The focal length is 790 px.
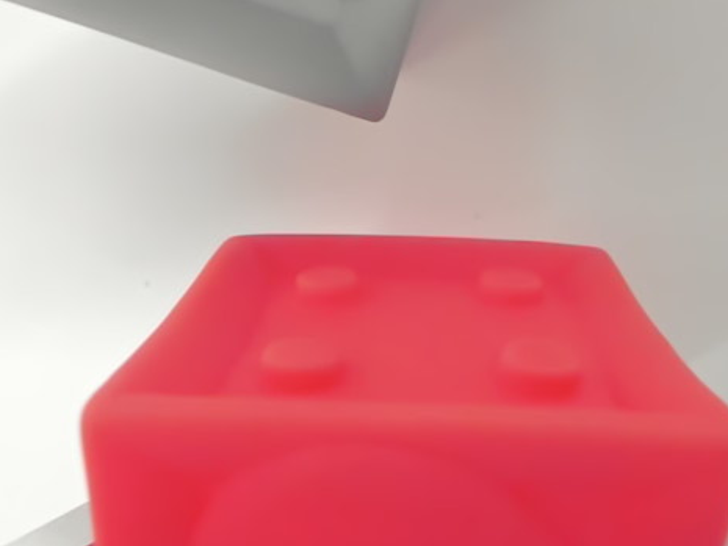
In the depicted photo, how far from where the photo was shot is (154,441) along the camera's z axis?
2.68 inches

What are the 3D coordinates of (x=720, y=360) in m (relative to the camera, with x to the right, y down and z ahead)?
(0.069, 0.017, 0.150)

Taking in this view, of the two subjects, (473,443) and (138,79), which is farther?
(138,79)

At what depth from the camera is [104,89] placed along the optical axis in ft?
0.465

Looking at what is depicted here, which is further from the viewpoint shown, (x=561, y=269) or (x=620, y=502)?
(x=561, y=269)

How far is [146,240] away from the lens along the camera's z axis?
0.493 feet

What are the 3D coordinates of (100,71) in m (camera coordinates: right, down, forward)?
(-0.045, -0.035, 0.141)

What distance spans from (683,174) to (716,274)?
0.021 metres

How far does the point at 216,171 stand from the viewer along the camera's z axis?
0.476ft

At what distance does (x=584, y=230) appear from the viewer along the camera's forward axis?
0.143 meters

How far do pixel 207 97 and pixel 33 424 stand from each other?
7.6 cm

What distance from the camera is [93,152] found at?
146mm

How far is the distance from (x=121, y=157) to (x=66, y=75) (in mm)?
16

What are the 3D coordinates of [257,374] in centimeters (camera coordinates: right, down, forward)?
(-1.0, 1.0, 7.5)

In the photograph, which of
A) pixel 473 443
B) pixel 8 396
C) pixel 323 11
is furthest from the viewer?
pixel 8 396

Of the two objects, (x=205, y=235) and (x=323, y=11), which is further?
(x=205, y=235)

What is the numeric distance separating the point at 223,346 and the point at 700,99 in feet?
0.322

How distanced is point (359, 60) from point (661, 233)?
8.0 cm

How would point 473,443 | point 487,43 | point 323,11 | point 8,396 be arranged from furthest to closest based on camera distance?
point 8,396 → point 487,43 → point 323,11 → point 473,443

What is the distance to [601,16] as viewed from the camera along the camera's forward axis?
0.430ft

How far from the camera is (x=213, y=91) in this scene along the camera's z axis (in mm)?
140

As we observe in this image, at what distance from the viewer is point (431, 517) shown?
6.9cm
